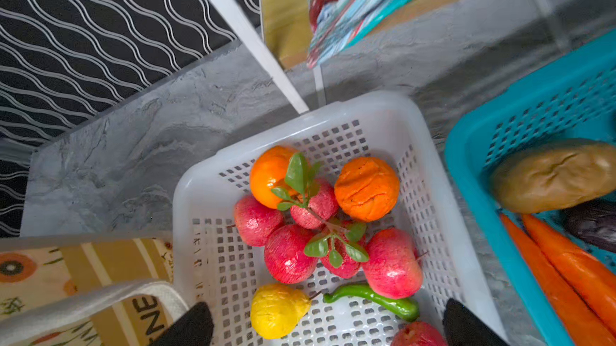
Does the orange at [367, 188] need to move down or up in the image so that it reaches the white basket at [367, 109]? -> up
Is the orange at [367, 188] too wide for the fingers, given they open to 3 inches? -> no
